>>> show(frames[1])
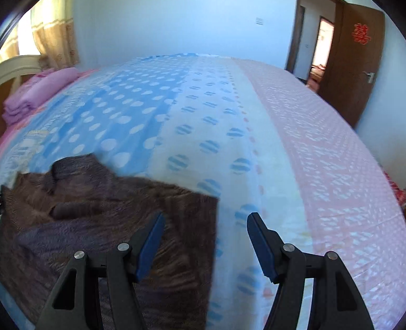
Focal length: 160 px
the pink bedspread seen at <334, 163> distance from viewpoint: 23 centimeters
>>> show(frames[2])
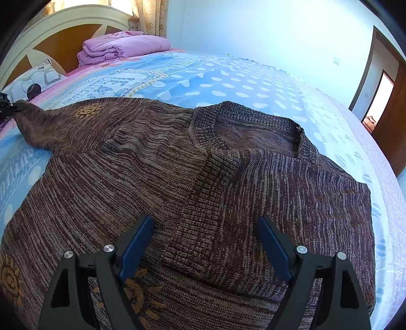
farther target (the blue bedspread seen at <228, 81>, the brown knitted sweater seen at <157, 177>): the blue bedspread
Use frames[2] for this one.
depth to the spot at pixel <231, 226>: 10 centimeters
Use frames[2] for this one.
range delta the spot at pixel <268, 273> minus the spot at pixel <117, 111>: -11 centimeters
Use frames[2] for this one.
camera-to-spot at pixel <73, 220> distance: 9 centimeters
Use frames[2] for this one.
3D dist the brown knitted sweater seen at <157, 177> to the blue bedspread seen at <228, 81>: 31 centimeters
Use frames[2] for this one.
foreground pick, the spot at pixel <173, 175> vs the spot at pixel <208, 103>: the spot at pixel <173, 175>
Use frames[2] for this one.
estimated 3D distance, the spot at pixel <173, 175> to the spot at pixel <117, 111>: 14 centimeters
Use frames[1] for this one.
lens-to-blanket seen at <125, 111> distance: 31 centimeters
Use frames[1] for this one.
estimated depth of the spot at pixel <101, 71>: 68 centimeters
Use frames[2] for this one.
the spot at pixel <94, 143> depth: 14 centimeters
